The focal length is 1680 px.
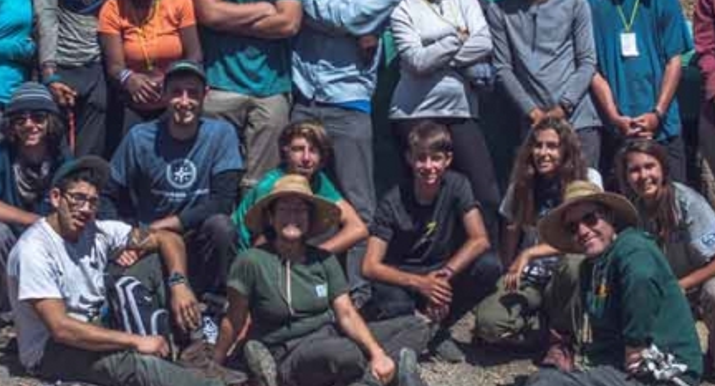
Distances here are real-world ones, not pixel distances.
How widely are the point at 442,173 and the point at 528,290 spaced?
0.68 metres

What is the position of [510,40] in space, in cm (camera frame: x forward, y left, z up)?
(836, -76, 76)

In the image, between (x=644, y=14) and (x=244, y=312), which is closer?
(x=244, y=312)

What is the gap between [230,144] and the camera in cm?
789

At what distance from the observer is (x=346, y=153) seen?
8132 mm

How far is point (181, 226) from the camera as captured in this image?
25.4 ft

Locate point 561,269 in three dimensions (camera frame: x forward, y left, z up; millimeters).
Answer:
(7641, -926, -344)

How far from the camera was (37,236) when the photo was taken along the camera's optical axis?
721 cm

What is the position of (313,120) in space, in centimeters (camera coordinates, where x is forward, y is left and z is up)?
(784, 20, 34)

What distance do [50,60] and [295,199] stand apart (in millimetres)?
1657

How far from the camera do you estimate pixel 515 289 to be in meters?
7.88

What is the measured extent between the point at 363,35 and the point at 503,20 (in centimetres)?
76

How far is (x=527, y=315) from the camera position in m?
7.89

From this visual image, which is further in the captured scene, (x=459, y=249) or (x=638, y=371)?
(x=459, y=249)

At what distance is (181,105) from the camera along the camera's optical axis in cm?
771

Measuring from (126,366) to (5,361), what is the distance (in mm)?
736

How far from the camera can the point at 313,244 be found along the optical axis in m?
7.60

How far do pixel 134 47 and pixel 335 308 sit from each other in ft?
5.74

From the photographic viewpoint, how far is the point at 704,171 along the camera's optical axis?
8.73 meters

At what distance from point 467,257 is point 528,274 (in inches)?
12.0
